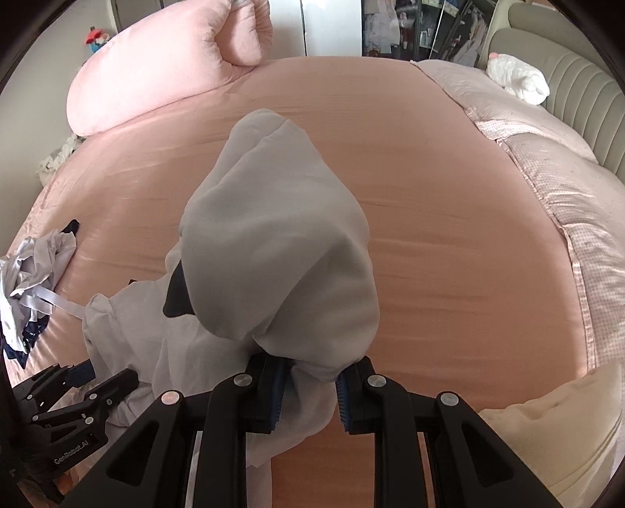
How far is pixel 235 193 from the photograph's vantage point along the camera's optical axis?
0.254 feet

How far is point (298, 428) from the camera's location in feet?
0.343

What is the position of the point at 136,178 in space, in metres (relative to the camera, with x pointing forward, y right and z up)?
(0.321, -0.303, 0.162)

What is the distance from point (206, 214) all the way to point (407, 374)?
16.2cm

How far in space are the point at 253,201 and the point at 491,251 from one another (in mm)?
241

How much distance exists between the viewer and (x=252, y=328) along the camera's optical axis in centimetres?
7.8

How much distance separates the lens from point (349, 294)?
3.41 inches

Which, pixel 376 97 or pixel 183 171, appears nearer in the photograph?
pixel 183 171

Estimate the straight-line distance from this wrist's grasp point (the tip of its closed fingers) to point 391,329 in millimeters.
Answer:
75

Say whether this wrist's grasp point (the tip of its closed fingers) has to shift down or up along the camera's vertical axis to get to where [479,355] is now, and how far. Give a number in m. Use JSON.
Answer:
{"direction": "down", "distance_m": 0.030}

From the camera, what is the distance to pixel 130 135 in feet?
1.515

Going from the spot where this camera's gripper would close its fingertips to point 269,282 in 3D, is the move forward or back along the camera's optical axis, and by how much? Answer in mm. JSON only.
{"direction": "back", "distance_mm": 56}

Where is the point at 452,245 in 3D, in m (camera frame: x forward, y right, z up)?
(0.210, 0.137, 0.026)

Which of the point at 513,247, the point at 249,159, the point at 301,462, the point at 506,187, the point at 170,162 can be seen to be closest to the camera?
the point at 249,159

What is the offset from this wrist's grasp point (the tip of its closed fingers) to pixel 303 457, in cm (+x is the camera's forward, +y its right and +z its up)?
(0.6, -0.7, -9.2)

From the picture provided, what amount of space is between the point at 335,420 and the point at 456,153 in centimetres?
37.4

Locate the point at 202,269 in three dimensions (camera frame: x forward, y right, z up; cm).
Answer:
(7.0, -3.3, 0.1)

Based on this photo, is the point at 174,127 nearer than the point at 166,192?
No

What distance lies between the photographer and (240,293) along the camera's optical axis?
0.072 metres

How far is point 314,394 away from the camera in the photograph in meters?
0.101

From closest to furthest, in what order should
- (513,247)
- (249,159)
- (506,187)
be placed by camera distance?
(249,159) → (513,247) → (506,187)

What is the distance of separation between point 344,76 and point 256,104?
278 mm

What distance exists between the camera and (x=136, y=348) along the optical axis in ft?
0.492

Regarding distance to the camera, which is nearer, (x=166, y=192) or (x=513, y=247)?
(x=513, y=247)

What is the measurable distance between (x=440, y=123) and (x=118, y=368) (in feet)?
1.857

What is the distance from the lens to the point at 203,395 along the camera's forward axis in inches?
2.88
